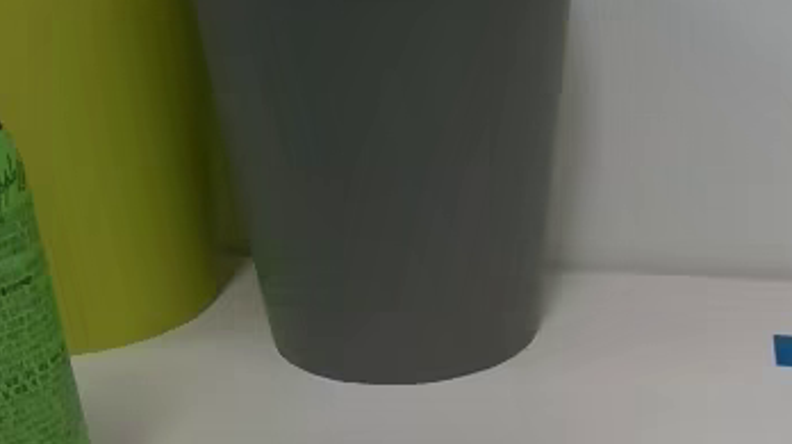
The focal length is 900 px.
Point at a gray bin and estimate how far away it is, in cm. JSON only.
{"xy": [390, 126], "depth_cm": 39.8}
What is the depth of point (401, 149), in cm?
40.5
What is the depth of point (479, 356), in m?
0.47
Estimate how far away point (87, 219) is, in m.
0.48
